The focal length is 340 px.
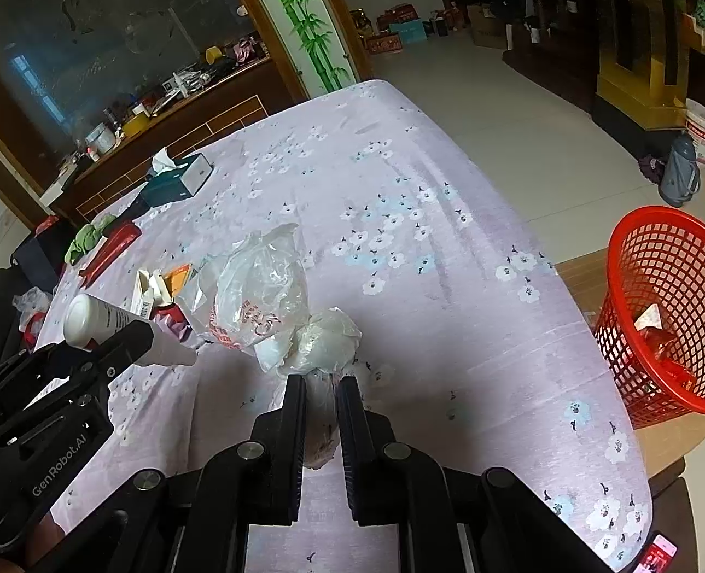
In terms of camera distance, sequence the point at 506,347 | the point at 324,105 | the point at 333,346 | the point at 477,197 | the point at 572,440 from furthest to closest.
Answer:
the point at 324,105
the point at 477,197
the point at 506,347
the point at 572,440
the point at 333,346

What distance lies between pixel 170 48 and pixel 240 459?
4.489 ft

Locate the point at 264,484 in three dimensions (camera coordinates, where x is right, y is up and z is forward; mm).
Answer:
(-20, -46, 67)

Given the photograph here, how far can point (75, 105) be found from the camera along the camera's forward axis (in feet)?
2.946

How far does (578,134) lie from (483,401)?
2042mm

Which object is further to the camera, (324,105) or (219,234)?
(324,105)

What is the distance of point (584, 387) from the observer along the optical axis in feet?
0.638

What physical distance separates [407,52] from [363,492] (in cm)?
405.9

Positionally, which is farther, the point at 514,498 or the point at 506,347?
the point at 506,347

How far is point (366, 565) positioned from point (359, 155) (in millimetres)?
490

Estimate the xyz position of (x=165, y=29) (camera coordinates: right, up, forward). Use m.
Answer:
(-0.637, 0.950, 0.808)

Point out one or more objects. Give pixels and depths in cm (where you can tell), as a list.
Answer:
- bottle (105, 326): 13.9 cm
- crumpled clear plastic bag (263, 298)
- phone (654, 561)
- red mesh basket (679, 304)

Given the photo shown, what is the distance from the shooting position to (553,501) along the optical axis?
155 mm

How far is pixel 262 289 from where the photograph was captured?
0.419 ft

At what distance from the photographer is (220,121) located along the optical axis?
1.013 m

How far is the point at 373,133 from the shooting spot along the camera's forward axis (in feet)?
1.645

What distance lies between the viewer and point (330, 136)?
21.43 inches

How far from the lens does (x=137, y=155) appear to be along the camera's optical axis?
100.1cm
